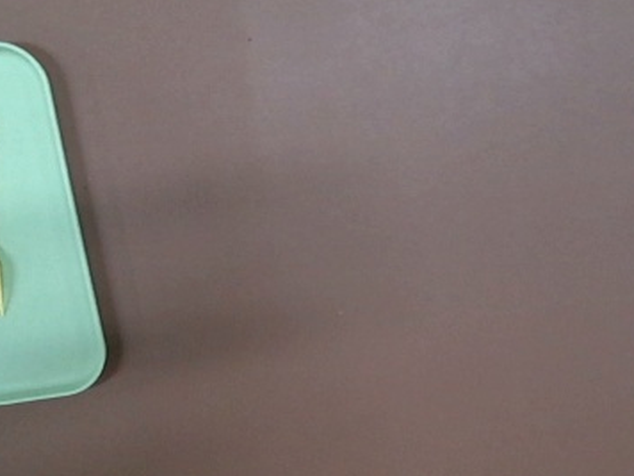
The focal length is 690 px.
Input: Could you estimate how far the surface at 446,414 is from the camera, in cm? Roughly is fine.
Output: 56 cm
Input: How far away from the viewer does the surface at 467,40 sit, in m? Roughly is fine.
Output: 0.50 m
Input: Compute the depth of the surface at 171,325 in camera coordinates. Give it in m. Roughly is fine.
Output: 0.54 m
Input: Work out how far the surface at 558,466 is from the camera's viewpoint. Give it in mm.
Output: 567 mm
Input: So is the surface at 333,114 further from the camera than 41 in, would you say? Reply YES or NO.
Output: NO
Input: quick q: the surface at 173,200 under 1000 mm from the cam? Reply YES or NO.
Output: YES
